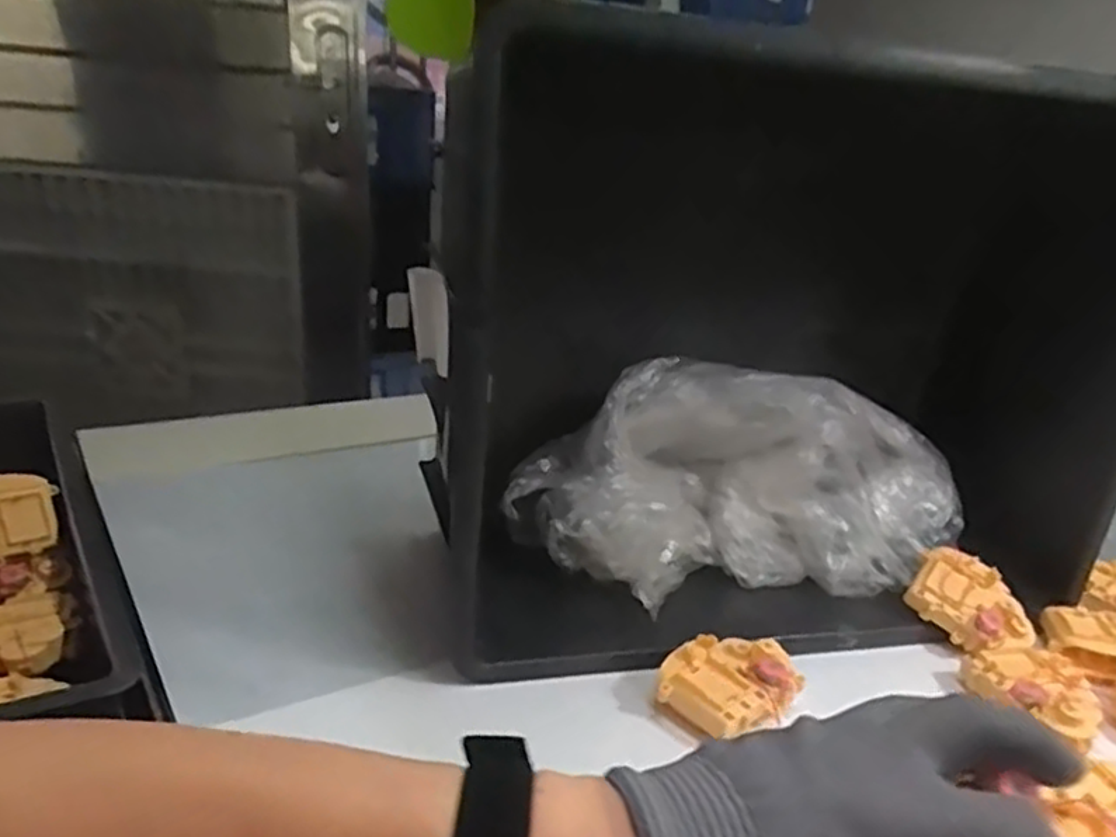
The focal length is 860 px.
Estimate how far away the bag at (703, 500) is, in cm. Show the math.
Edge pixels: (500, 503), (948, 462)
Physical span ~ 36.2 cm
Span in the image = sqrt((948 - 500)**2 + (503 - 462)**2) = 450 px
Depth = focal length * physical span / span in the image = 860 * 36.2 / 450 = 69.2 cm
